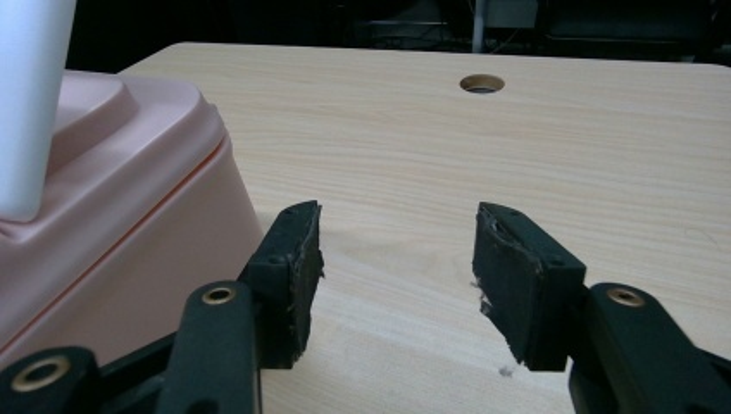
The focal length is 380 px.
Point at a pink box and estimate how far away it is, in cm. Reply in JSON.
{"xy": [143, 230], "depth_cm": 11.6}
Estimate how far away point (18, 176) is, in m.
0.091
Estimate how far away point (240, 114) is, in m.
0.434
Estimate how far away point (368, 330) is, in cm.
22.1
